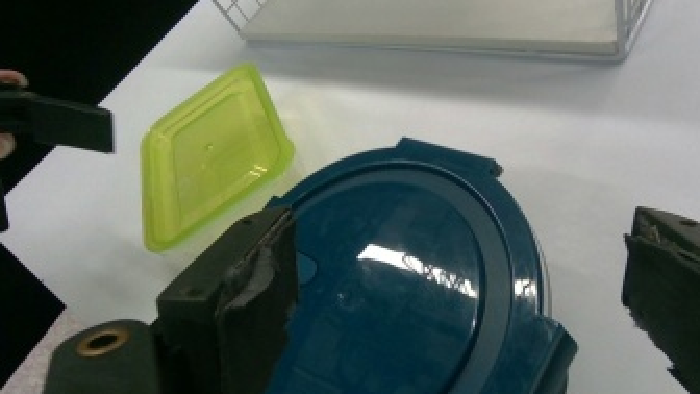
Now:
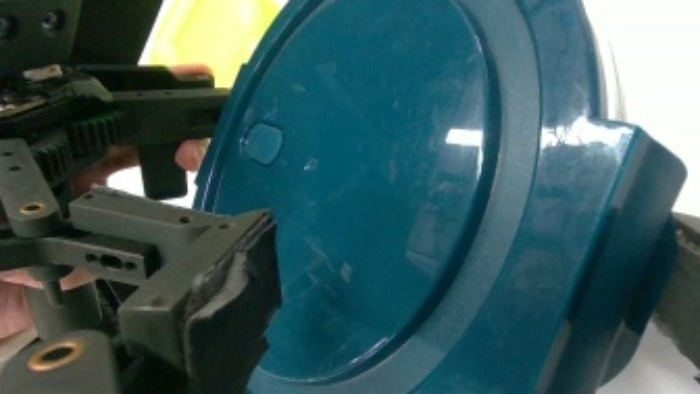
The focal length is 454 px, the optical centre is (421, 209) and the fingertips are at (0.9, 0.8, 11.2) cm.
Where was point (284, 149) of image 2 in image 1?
[318, 276]
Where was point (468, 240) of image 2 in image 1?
[464, 361]
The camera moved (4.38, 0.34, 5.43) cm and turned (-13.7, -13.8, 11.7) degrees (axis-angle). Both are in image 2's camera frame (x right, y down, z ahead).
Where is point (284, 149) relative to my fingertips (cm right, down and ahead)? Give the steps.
Match in image 1: (318, 276)
Lens distortion: small
Without the rotation = (318, 276) rotated by (13.7, 13.8, -11.7) degrees = (433, 175)
Disparity in x = 433 - 284 = 149 px
Pixels from centre = 433 - 421 = 12 px
Depth = (focal length * move right - pixels from centre * move ahead) / disparity = (454 * 4.38 - 12 * 5.43) / 149 = (1988.52 - 65.16) / 149 = 1923.36 / 149 = 12.9 cm
Right of the camera = (x - centre x) * depth / focal length = (284 - 421) * 12.9 / 454 = -3.9 cm
Down from the camera = (y - centre y) * depth / focal length = (149 - 209) * 12.9 / 454 = -1.7 cm
Offset = (right, down, depth) - fingertips = (-3.9, -1.7, 12.9) - (0.9, 0.8, 11.2) = (-4.8, -2.5, 1.7) cm
Between the fingers? no
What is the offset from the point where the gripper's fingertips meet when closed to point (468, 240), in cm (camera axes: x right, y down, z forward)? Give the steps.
Match in image 1: (464, 361)
Lens distortion: small
Without the rotation = (464, 361) rotated by (13.7, 13.8, -11.7) degrees = (594, 230)
Disparity in x = 594 - 468 = 126 px
Pixels from centre = 594 - 421 = 173 px
Depth = (focal length * move right - pixels from centre * move ahead) / disparity = (454 * 4.38 - 173 * 5.43) / 126 = (1988.52 - 939.39) / 126 = 1049.13 / 126 = 8.3 cm
Right of the camera = (x - centre x) * depth / focal length = (468 - 421) * 8.3 / 454 = 0.9 cm
Down from the camera = (y - centre y) * depth / focal length = (240 - 209) * 8.3 / 454 = 0.6 cm
Offset = (right, down, depth) - fingertips = (0.9, 0.6, 8.3) - (0.9, 0.8, 11.2) = (0.0, -0.2, -2.9) cm
Between the fingers? maybe
